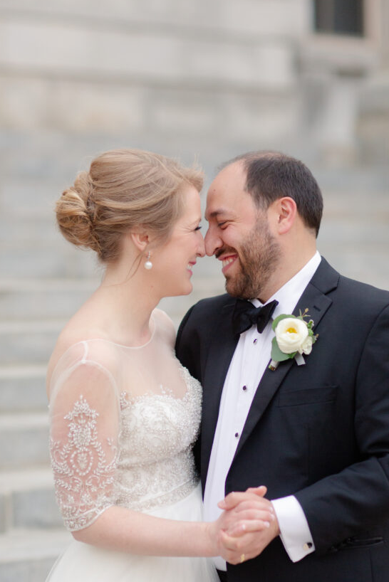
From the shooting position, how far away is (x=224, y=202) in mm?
2605

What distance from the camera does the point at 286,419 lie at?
2.27 metres

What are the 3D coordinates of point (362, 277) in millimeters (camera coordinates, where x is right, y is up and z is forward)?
(1363, 106, 6072)

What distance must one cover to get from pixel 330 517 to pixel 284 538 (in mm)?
148

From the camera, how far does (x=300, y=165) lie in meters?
2.60

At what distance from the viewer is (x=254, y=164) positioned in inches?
102

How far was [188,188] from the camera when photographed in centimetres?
266

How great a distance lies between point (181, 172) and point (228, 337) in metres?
0.61

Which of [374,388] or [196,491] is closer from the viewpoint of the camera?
[374,388]

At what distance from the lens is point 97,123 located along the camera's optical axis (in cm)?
797

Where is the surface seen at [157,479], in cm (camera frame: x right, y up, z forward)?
(-13, -65, 254)

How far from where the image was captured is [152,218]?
2542 mm

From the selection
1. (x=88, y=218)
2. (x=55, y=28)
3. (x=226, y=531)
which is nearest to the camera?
(x=226, y=531)

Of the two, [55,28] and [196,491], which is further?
[55,28]

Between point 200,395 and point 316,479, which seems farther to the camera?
point 200,395

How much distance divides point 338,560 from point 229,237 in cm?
110

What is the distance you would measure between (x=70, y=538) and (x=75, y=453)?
182cm

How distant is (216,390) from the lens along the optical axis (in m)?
2.56

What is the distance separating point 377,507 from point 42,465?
259 centimetres

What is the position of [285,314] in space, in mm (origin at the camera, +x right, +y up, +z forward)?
(297, -76, 2453)

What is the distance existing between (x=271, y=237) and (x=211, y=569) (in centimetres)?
116

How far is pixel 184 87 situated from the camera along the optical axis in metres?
8.31

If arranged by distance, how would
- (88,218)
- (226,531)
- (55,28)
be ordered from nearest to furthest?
(226,531) < (88,218) < (55,28)
